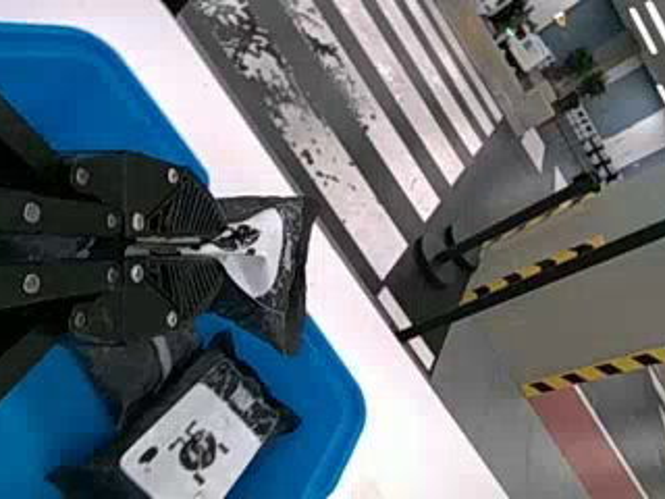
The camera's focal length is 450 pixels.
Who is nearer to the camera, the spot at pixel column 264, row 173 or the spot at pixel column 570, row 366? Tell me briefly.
The spot at pixel column 264, row 173, it seems.

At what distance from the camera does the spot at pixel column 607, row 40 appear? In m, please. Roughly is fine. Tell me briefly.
Estimated at 10.8 m.

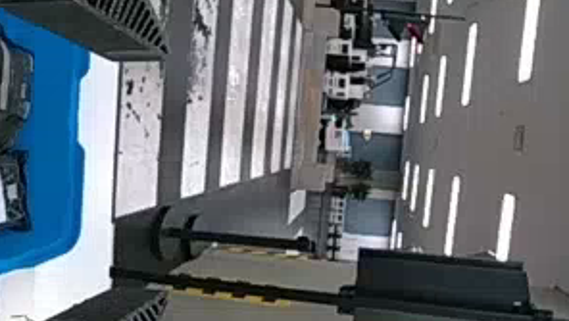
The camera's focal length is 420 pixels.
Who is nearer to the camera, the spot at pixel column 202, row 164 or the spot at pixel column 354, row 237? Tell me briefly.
The spot at pixel column 202, row 164, it seems.

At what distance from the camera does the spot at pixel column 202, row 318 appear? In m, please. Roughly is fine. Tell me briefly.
Estimated at 2.6 m.

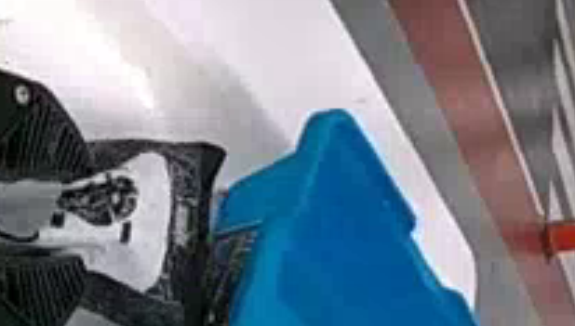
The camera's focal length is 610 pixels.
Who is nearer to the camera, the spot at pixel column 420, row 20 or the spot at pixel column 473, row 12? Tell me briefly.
The spot at pixel column 420, row 20, it seems.

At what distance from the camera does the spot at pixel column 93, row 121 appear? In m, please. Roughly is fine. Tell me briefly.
Estimated at 0.3 m.

